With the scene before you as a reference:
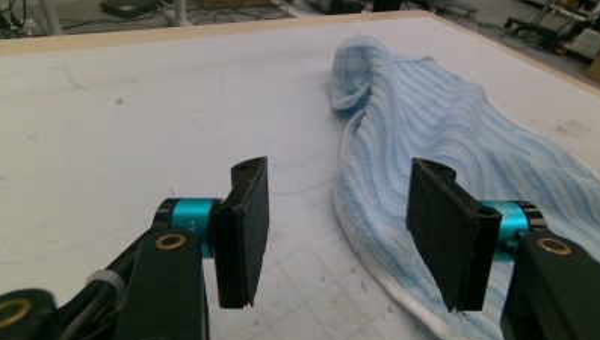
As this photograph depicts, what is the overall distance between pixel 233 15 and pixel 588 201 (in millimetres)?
2259

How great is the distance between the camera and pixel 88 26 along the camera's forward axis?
66.90 inches

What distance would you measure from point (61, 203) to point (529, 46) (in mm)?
3543

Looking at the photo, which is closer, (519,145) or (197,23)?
(519,145)

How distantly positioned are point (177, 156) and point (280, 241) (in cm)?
8.9

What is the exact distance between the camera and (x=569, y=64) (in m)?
2.60

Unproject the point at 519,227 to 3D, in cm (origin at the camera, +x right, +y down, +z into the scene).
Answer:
(5.0, 1.3, 7.4)

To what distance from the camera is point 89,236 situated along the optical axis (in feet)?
0.53

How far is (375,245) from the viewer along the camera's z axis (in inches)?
7.14

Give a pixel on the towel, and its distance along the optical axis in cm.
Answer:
[454,115], 29.5 cm

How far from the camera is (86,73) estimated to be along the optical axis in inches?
10.37

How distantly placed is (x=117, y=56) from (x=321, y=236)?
0.802 feet

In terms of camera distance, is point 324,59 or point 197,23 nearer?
point 324,59

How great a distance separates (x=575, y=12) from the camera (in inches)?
123.90

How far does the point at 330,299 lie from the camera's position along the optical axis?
156 millimetres

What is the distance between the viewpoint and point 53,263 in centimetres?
14.8

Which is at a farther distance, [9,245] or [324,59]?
[324,59]

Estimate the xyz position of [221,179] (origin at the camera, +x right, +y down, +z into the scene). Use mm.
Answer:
(-48, 6, 203)
